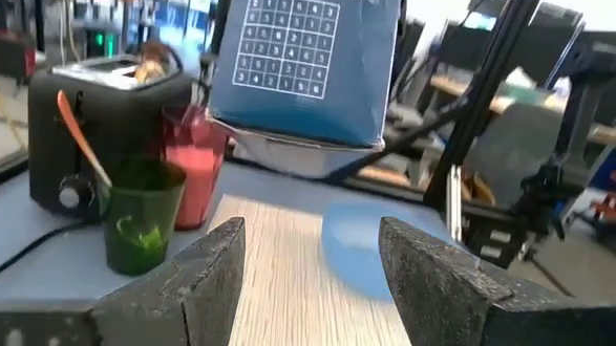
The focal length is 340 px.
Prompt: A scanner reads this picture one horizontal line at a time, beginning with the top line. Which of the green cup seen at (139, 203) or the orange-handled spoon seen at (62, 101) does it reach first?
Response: the orange-handled spoon

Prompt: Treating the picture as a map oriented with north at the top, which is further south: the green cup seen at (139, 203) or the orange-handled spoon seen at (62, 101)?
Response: the green cup

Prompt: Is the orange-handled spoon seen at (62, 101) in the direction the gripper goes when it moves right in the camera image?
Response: no

